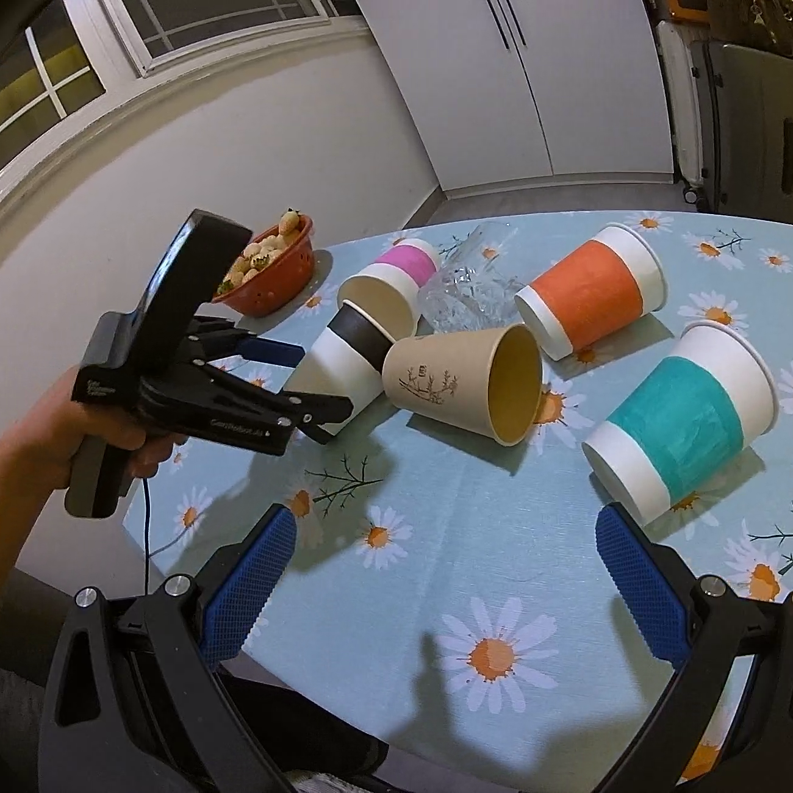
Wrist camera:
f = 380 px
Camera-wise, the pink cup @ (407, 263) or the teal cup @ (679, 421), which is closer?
teal cup

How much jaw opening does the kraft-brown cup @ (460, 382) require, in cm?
5.8

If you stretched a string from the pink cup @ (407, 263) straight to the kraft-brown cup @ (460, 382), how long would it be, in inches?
6.1

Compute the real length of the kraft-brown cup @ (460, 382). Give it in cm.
10.1

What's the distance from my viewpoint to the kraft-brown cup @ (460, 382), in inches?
7.9

